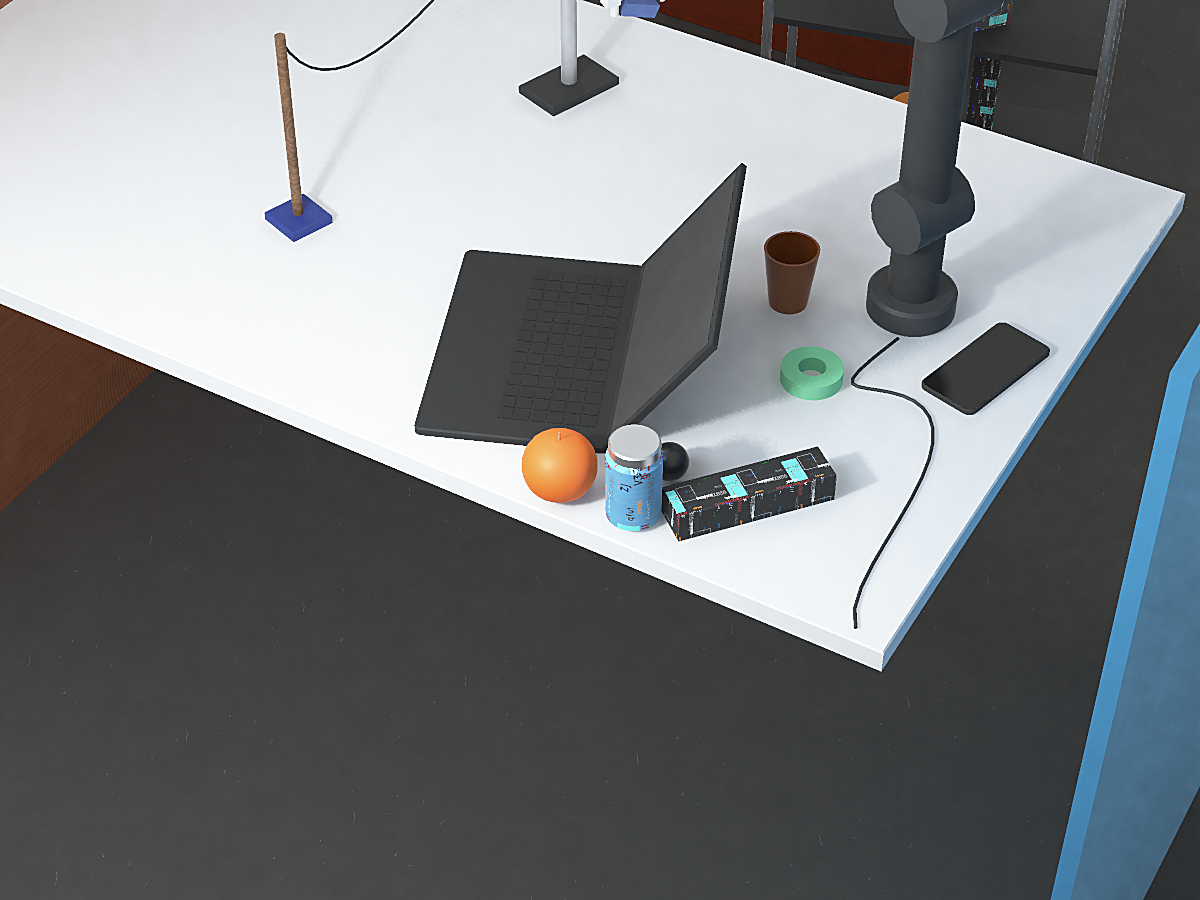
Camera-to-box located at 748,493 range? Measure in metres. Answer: 2.51
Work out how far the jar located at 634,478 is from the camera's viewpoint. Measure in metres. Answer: 2.46
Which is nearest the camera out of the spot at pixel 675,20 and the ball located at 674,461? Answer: ball located at 674,461
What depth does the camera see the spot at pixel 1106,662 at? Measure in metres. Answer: 2.23
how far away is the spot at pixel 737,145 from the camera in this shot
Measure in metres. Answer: 3.03
